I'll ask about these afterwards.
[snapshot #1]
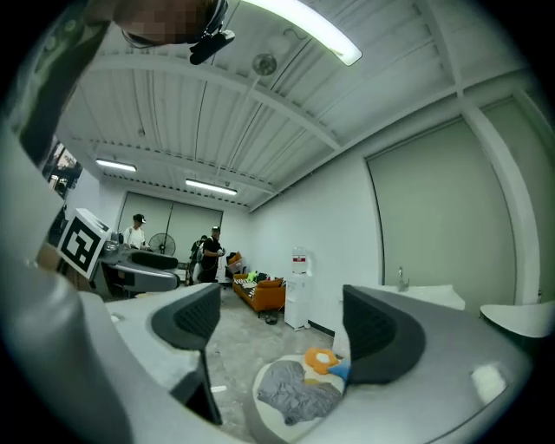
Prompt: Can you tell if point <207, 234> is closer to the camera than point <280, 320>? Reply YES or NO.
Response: NO

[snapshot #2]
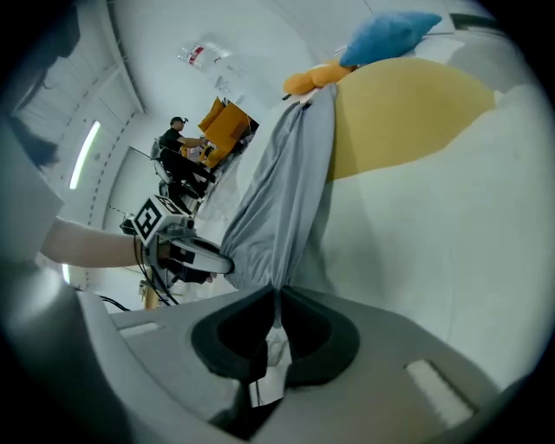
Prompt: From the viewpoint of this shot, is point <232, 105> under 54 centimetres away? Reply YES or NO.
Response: NO

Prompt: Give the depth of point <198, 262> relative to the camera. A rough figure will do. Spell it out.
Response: eighteen centimetres

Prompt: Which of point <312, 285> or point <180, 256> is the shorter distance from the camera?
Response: point <312, 285>

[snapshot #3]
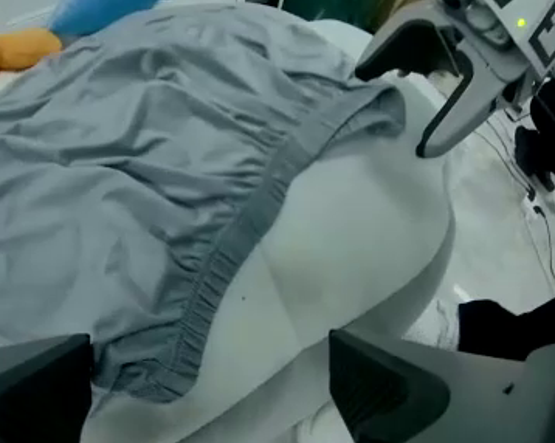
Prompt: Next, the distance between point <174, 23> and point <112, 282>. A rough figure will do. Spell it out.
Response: twenty-eight centimetres

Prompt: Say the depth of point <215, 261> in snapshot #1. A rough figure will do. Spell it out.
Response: two hundred thirty-nine centimetres

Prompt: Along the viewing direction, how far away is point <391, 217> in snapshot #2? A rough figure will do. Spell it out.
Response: nine centimetres

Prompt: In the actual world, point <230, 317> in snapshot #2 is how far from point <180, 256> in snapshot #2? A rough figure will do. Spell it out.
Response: seventeen centimetres

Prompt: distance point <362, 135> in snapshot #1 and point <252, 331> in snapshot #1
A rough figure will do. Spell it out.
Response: three hundred seven centimetres

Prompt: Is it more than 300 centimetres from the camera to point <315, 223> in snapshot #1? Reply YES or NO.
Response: NO

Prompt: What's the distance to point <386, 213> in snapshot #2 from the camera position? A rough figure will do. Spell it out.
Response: nine centimetres

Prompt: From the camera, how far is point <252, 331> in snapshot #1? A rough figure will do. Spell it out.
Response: one hundred fifty-two centimetres

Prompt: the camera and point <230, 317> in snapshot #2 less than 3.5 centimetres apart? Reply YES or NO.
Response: NO

